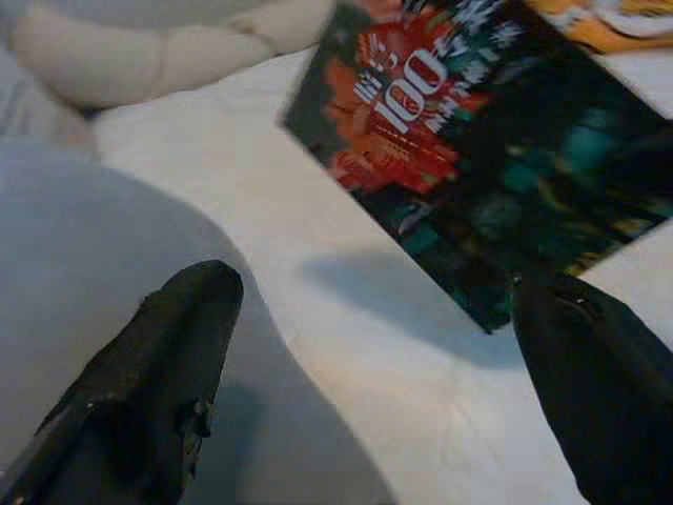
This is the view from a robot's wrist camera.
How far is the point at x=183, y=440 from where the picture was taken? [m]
0.073 m.

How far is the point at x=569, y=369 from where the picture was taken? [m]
0.078 m.

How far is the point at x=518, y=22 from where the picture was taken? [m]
0.202 m.

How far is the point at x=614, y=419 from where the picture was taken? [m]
0.068 m.

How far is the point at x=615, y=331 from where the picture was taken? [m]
0.072 m.

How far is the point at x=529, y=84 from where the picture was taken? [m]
0.213 m.

